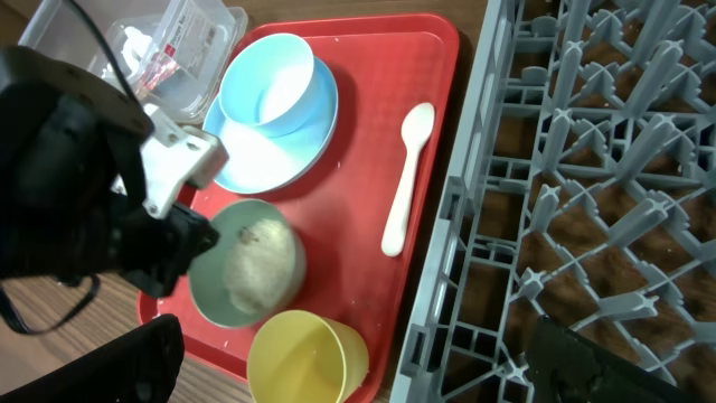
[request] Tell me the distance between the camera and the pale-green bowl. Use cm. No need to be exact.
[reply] About 35 centimeters
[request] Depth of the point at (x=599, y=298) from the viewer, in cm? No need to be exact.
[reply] About 25 centimeters
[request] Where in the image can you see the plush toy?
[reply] This image doesn't seem to have a plush toy in it.
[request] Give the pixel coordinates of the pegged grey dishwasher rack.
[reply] (x=582, y=168)
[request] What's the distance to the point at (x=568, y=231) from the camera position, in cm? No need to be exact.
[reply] About 28 centimeters
